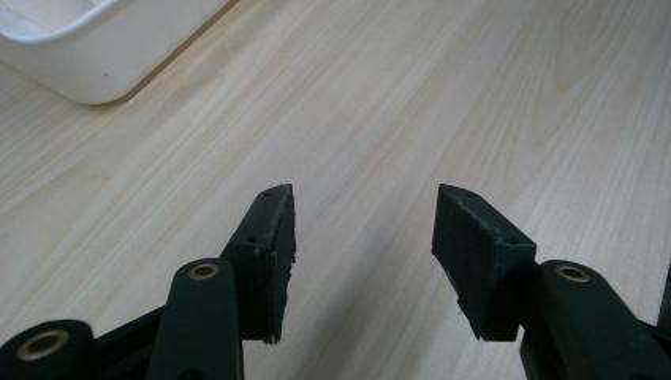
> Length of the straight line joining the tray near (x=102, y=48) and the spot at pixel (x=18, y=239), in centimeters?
9.5 cm
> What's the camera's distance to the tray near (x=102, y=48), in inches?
6.2 in
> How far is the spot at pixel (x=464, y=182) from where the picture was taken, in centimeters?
16.5 cm
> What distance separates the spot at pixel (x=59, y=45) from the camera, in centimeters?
14.3 cm
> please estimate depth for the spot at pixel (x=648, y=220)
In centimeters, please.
15.4 cm
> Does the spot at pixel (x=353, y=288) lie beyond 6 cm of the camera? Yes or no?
yes
